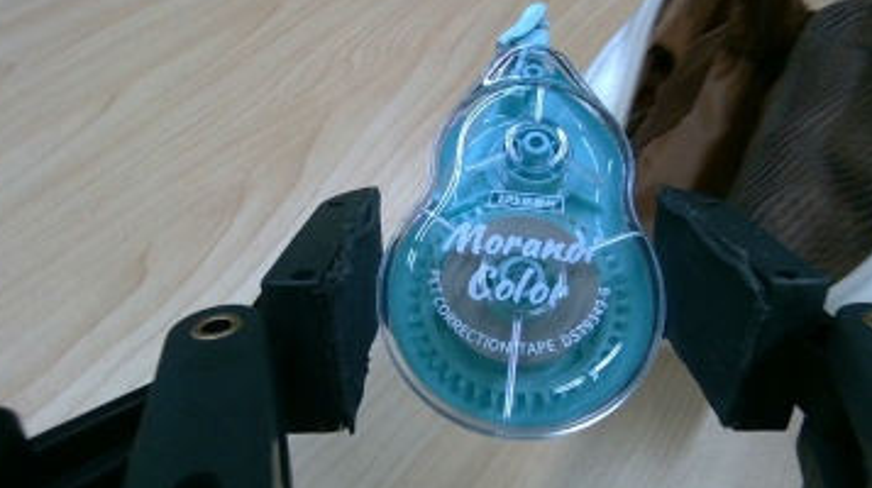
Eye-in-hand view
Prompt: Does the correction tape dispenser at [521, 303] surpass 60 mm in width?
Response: no

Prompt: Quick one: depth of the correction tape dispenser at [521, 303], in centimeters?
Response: From where the picture was taken, the correction tape dispenser at [521, 303] is about 9 cm away.

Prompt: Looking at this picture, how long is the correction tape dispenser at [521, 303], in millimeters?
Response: Measured along its longest side, the correction tape dispenser at [521, 303] is about 64 mm.

